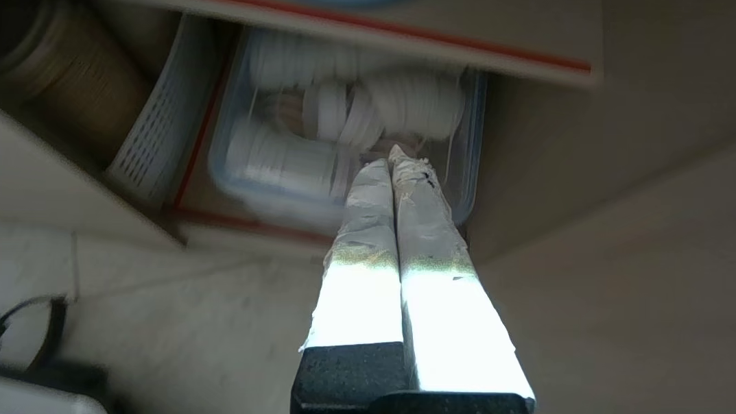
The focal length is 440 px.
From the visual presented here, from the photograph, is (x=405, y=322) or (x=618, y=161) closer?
(x=405, y=322)

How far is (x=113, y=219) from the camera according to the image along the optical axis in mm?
515

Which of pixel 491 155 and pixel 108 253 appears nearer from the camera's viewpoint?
pixel 491 155

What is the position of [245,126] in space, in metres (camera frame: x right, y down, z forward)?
(-0.145, -0.095, 0.508)

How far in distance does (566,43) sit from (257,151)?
0.32 metres

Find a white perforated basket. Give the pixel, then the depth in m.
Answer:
(154, 125), 0.552 m

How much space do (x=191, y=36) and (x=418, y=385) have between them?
2.153ft

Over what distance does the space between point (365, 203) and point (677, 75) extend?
0.765 feet

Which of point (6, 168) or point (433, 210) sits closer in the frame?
point (433, 210)

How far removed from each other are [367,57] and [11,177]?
40.0 cm

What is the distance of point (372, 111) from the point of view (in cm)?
52.4

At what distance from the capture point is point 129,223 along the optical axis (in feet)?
1.75

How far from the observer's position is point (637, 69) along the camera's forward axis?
28.1 centimetres

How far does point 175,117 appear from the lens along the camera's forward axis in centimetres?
61.5

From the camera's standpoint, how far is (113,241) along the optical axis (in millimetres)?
687

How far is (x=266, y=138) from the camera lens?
1.646ft

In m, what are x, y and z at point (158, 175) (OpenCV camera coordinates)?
(-0.302, -0.046, 0.619)

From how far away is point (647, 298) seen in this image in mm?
244
